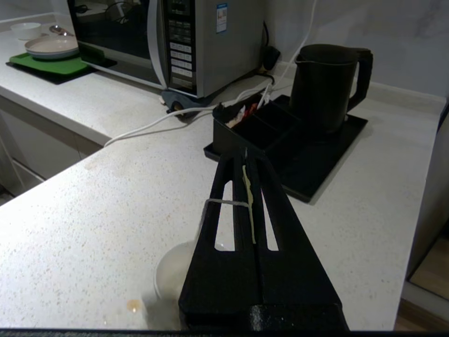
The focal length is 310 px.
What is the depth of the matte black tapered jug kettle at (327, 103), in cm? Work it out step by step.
Actual span ≈ 19.0 cm
Edge pixels: (323, 136), (336, 45)
Span in pixels = sqrt((336 - 323)^2 + (136 - 45)^2) = 92 px
Depth = focal length * actual span / span in pixels = 310 * 19.0 / 92 = 64.0 cm
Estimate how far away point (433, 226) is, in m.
0.979
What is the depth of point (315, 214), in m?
0.521
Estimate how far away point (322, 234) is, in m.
0.486
